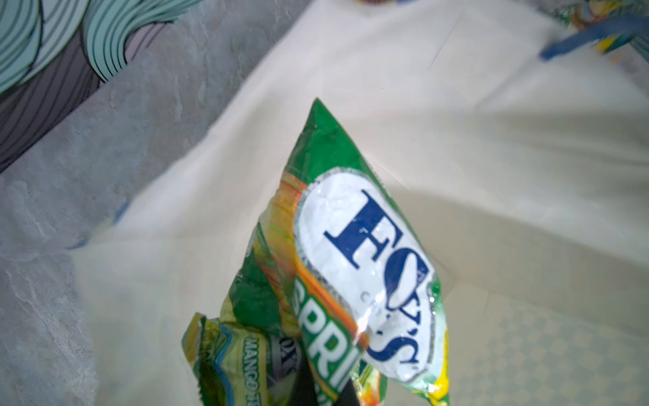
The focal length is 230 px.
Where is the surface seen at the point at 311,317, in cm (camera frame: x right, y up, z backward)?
(-0.2, -3.0, -6.7)

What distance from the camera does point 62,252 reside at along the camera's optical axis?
0.370 meters

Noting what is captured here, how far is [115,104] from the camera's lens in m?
0.390

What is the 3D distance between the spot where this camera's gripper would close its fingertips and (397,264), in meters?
0.049

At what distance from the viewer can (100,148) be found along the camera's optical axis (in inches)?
15.13

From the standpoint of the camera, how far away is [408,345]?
8.4 cm

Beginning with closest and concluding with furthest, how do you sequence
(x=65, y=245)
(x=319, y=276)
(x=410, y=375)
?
(x=319, y=276), (x=410, y=375), (x=65, y=245)

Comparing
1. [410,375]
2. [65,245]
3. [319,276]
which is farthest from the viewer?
[65,245]

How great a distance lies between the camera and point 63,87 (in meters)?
0.380

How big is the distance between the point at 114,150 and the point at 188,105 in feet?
0.467

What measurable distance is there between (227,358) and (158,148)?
0.405 m

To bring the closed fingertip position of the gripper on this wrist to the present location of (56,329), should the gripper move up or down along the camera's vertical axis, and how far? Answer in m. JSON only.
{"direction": "down", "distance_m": 0.127}

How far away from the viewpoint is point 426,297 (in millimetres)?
79

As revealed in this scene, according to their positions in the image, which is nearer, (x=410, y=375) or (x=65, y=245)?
(x=410, y=375)

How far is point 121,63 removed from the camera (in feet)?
1.337

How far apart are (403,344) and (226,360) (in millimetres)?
65

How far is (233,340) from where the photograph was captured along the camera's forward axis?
0.088 metres

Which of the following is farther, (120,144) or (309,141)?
(120,144)

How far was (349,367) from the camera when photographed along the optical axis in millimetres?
65

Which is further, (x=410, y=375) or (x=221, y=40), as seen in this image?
(x=221, y=40)

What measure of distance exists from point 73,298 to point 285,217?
49.8 centimetres

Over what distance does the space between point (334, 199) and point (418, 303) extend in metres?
0.045

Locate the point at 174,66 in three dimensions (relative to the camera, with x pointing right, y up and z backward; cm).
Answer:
(-25.1, 23.0, -39.2)

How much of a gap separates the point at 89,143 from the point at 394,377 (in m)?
0.540

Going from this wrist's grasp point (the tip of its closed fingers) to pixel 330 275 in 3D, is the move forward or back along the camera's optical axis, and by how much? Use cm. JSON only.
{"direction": "back", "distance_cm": 2.8}

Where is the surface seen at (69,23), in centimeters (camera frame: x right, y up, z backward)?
(-36.6, 25.4, -33.3)

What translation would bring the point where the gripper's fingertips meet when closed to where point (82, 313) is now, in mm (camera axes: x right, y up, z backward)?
(-376, -104, -266)
